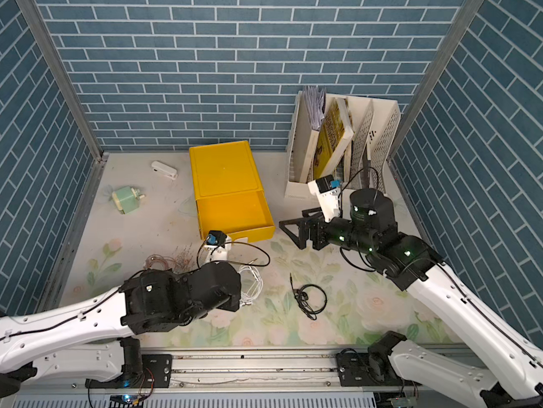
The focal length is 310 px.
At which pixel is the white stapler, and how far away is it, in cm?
(158, 167), 115.1 cm
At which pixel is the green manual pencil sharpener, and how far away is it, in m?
(127, 198), 0.997 m
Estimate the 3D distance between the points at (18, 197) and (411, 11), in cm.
118.6
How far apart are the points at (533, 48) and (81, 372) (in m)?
1.141
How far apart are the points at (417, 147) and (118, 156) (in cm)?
113.6
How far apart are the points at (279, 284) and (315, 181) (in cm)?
40.1
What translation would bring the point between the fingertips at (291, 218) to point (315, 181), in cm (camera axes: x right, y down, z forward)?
3.3, -8.6, -8.1
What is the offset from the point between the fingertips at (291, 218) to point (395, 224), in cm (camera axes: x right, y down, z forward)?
15.1, -1.0, -17.4
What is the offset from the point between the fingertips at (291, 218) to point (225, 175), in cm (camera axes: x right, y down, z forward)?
-16.0, -10.2, 15.4
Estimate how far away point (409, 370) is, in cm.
60.4
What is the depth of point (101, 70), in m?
0.986
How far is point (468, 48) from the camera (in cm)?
87.0
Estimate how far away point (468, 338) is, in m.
0.447
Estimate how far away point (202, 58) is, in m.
0.971
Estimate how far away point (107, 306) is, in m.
0.442
